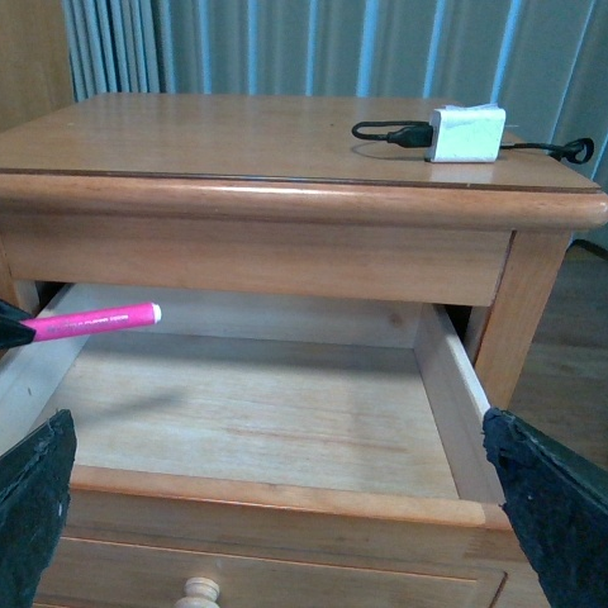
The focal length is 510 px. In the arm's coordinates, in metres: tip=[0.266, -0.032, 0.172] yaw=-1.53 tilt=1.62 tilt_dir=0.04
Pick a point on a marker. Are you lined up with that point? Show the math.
Marker: pixel (93, 318)
Spot straight below the gripper: below the image
Gap right in the image ≈ -0.097 m
Gap up in the image ≈ 0.196 m
Image right, in the arm's axes = (cos(yaw), sin(yaw)) = (cos(-1.53), sin(-1.53)) = (0.041, -0.999)
Image up, in the arm's axes = (-sin(yaw), cos(yaw)) = (0.999, 0.041)
Move = gap right × image right + gap up × image up = -0.097 × (0.041, -0.999) + 0.196 × (0.999, 0.041) = (0.192, 0.105) m
Goal = tip + move = (0.266, -0.032) + (0.192, 0.105) = (0.458, 0.073) m
Distance to move = √(0.192² + 0.105²) = 0.219 m
Lined up (within 0.02 m)? 0.219 ≥ 0.02, so no
